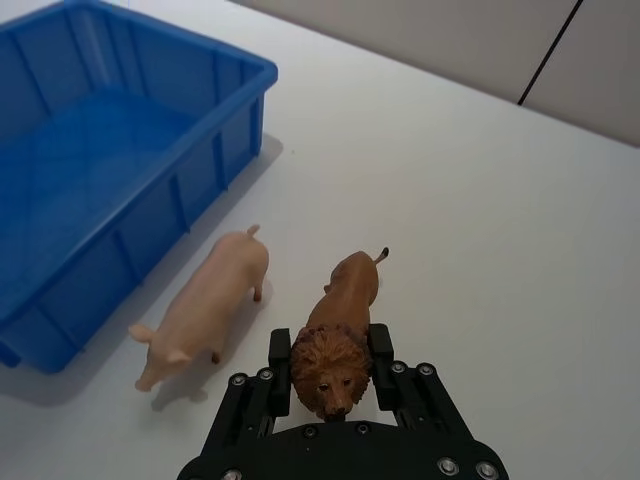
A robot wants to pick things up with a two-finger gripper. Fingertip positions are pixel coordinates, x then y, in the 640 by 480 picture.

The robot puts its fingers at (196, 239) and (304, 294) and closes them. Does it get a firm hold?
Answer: Yes

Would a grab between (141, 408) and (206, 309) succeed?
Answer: No

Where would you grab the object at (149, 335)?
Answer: [[177, 277], [231, 386]]

